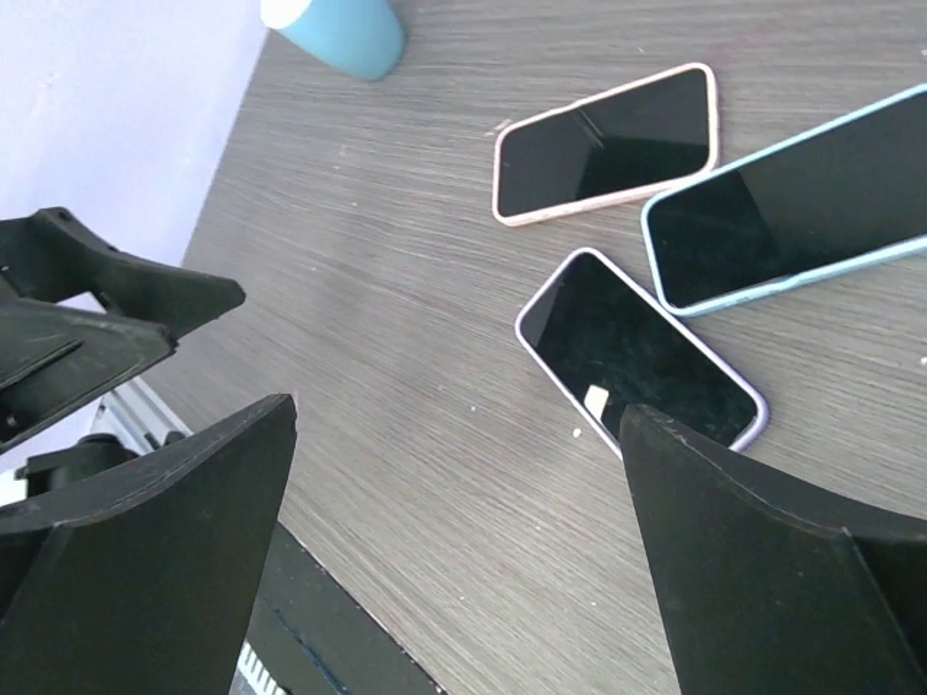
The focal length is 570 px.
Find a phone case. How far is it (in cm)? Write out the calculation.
Position in the image: (635, 194)
Opposite edges: (492, 188), (717, 113)
Size in the image = √((717 - 492)² + (188 - 113)²) = 237 px
True size ≈ 15.2 cm
Distance from the camera = focal length × true size / size in the image = 570 × 15.2 / 237 = 36.6 cm
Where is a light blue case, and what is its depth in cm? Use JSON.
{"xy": [739, 297], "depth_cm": 29.1}
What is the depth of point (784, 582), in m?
0.07
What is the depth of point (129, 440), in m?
0.70
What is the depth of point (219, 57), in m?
0.71
